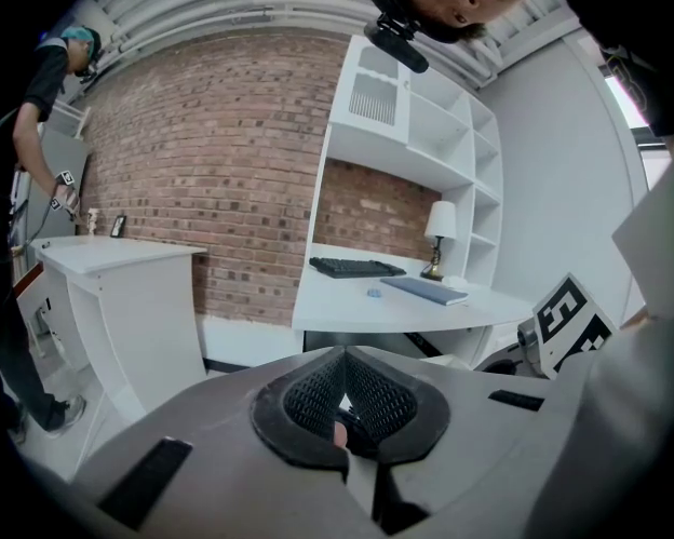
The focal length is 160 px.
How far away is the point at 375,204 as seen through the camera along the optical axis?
83.0 centimetres

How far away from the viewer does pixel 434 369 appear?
0.07 metres

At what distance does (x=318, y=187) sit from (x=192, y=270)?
31.92 inches

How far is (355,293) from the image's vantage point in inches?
12.58

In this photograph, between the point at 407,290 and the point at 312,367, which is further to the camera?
the point at 407,290

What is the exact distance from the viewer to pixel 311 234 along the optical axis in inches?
20.26

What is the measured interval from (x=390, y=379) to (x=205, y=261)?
3.242 feet

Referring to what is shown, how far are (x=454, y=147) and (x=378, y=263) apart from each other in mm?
799

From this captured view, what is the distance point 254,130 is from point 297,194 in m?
0.45

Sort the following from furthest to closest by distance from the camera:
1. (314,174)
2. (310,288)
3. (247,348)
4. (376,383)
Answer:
(247,348), (314,174), (310,288), (376,383)

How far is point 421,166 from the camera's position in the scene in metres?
0.61

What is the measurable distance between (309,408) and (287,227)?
80.2cm

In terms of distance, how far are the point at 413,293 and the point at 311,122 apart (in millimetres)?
959

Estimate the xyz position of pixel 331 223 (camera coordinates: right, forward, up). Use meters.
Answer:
(-0.031, 0.811, 0.237)

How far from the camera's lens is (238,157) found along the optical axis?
0.67 metres

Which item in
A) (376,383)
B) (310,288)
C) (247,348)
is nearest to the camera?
(376,383)

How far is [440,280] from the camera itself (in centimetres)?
70.1

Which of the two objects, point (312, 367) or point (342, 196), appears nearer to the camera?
point (312, 367)

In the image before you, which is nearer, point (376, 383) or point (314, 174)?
point (376, 383)

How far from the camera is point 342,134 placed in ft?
1.64

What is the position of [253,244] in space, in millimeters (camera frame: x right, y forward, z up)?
(-422, 768, 124)

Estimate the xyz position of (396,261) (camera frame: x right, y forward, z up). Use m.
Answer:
(0.314, 0.824, 0.039)

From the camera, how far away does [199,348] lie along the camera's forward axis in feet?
2.29
